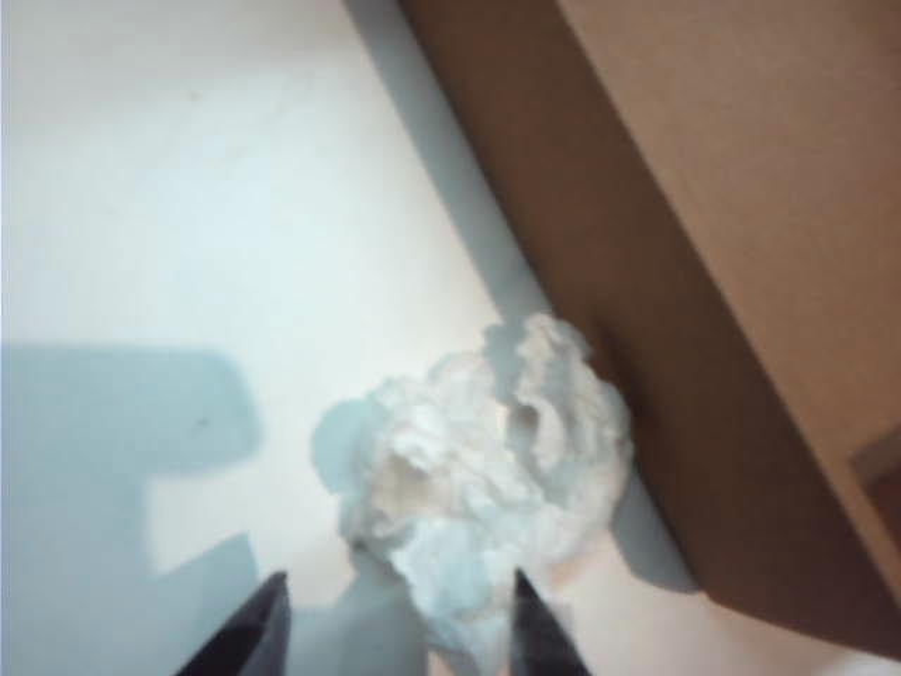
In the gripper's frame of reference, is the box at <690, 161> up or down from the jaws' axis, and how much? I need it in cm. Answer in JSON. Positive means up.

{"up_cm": 3.7}

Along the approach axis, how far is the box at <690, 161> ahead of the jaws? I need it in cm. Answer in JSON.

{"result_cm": 11.2}

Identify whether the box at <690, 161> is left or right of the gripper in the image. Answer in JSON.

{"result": "right"}

